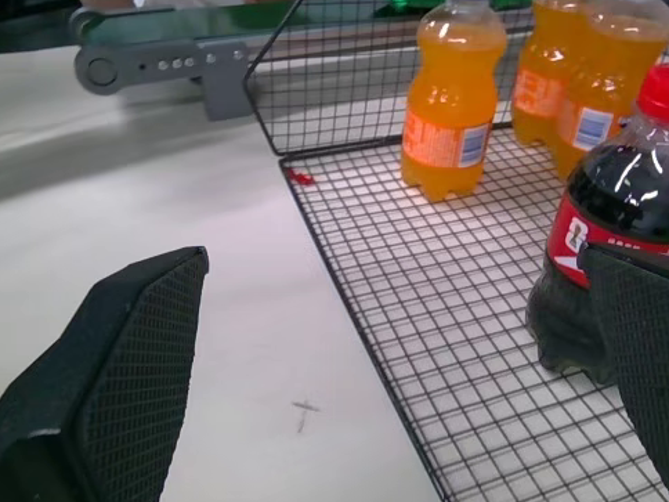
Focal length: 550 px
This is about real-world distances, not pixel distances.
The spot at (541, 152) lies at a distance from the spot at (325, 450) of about 12.9 in.
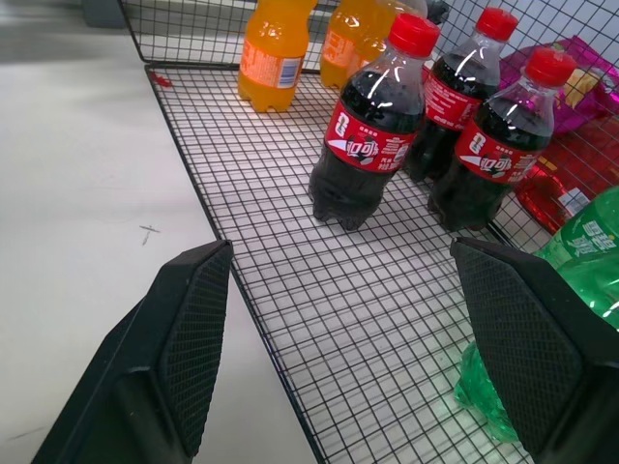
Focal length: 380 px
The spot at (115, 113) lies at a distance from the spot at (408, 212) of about 11.0 in.
